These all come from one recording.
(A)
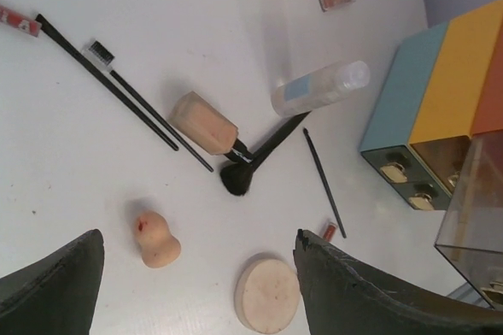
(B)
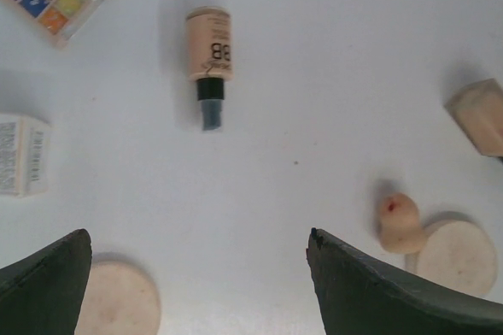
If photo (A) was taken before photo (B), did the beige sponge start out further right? no
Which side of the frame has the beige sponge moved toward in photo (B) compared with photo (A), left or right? right
